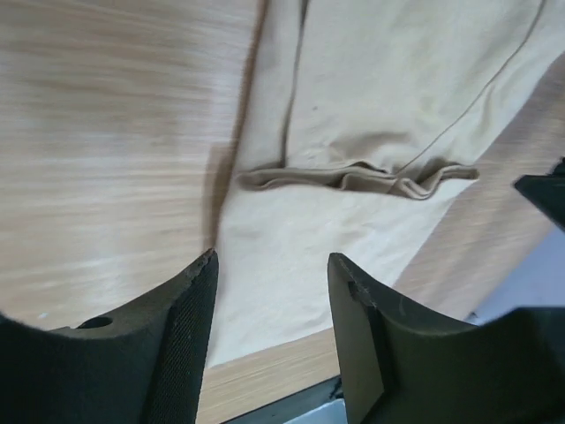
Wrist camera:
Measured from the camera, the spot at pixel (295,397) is 55 centimeters away.
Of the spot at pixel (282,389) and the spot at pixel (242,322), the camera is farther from the spot at pixel (282,389).
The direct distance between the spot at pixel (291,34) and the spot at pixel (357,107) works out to 7 centimeters.
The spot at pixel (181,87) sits 15 centimeters from the camera.
